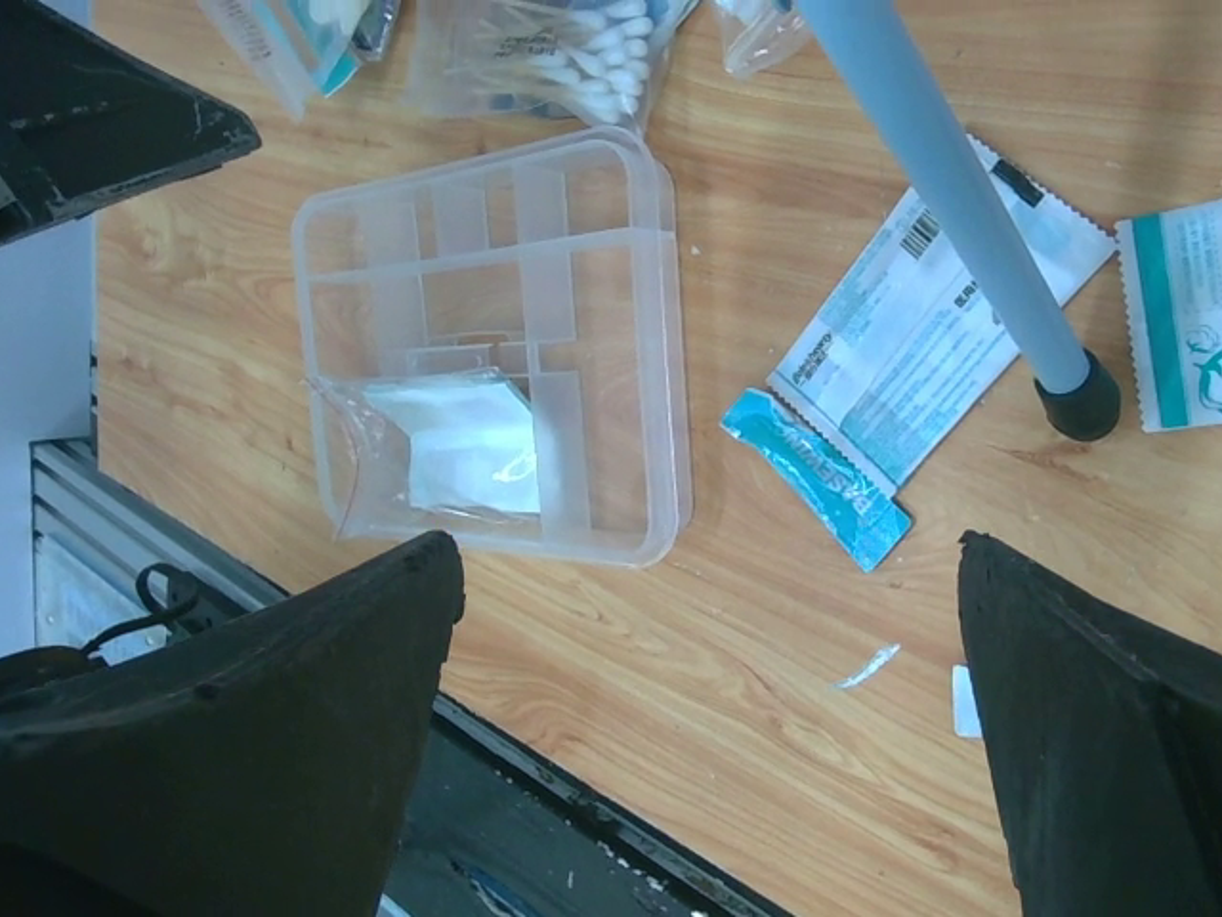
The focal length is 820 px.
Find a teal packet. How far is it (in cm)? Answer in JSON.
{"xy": [844, 497], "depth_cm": 27.8}
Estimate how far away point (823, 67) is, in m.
0.264
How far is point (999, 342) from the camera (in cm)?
24.6
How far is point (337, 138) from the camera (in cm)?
39.1
